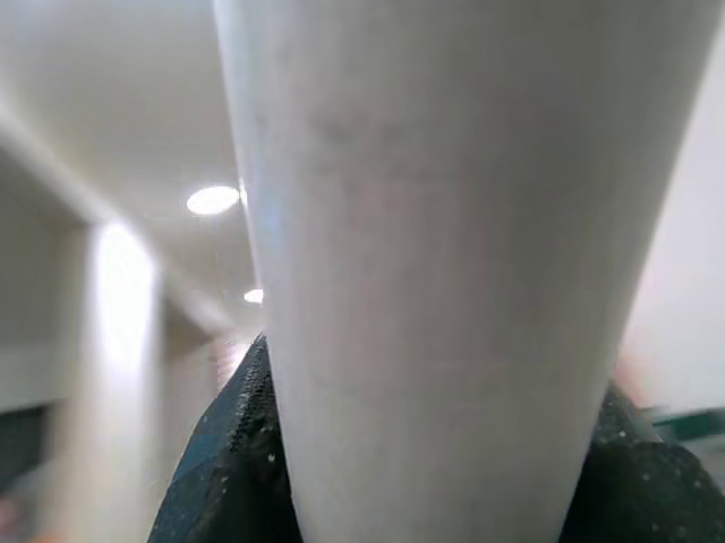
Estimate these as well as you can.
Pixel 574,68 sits five centimetres from the camera.
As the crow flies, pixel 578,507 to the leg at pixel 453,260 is four centimetres.
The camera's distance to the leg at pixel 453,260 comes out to five centimetres.
